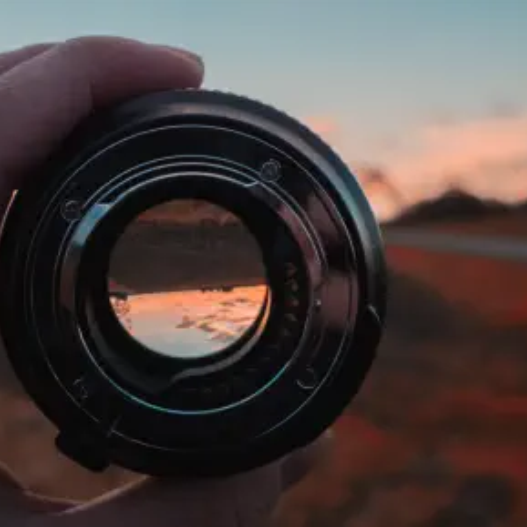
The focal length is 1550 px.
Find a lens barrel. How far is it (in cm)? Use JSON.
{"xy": [272, 345], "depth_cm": 25.5}
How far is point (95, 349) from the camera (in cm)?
25.4
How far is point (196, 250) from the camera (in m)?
0.252
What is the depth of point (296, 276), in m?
0.252
